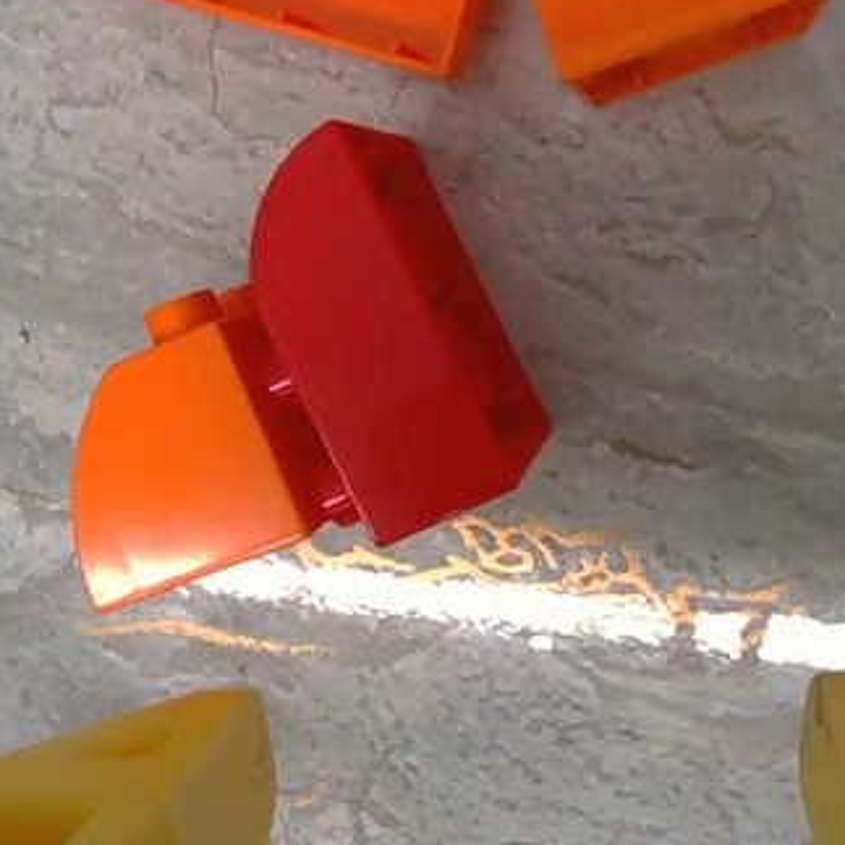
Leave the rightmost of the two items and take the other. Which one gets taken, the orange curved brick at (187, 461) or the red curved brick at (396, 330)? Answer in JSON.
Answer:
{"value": "the orange curved brick"}
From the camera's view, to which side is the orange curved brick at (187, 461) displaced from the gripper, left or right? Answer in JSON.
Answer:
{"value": "left"}
